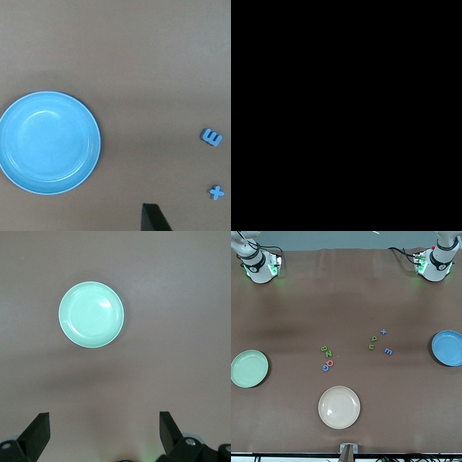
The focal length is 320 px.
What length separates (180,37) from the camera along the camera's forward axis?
2.059ft

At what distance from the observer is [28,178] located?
0.605 m

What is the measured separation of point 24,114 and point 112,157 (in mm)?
193

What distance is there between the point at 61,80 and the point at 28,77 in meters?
0.063

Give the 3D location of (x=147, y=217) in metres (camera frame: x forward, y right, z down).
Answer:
(0.144, 0.014, 0.045)

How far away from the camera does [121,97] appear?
624 millimetres

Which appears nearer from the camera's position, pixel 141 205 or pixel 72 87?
pixel 72 87

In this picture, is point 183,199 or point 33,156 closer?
point 33,156

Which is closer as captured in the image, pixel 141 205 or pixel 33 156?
pixel 33 156

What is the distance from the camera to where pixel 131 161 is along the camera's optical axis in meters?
0.646

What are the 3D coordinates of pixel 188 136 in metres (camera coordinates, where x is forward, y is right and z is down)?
(0.660, 0.142, 0.042)

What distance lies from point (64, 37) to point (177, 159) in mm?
331

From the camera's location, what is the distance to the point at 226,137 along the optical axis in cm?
67.5

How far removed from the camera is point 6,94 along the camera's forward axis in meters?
0.583

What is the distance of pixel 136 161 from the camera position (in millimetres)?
648

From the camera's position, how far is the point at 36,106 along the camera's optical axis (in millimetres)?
590

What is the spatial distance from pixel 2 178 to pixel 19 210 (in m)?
0.074

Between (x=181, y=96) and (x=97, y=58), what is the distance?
182mm

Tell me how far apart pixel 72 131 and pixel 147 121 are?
149 mm

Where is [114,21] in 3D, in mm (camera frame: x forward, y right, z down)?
(600, -4, -178)

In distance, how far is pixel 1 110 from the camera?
1.922 feet
